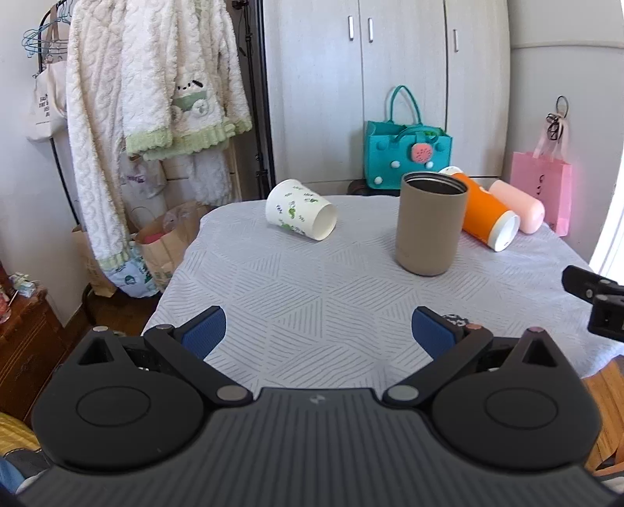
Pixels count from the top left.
[request] How far is the white paper cup at pixel (295, 208) from the pink gift bag at pixel (540, 175)? Tell me briefly.
[reply] About 96.9 centimeters.
[request] Distance from camera: which is greater, the white paper cup at pixel (295, 208) or the teal bag at pixel (395, 150)? Tell me briefly.
[reply] The teal bag is the farther one.
[request] To pick up the white paper cup at pixel (295, 208), how wide is it across? Tell me briefly.
[reply] I'd say 6.0 centimeters.
[request] So how long's the white paper cup at pixel (295, 208)? Tell me briefly.
[reply] It measures roughly 9.7 centimeters.
[request] Of the pink gift bag at pixel (540, 175) and the white quilted table cover at pixel (321, 314), which lies nearer to the camera? Tell me briefly.
[reply] The white quilted table cover sits closer.
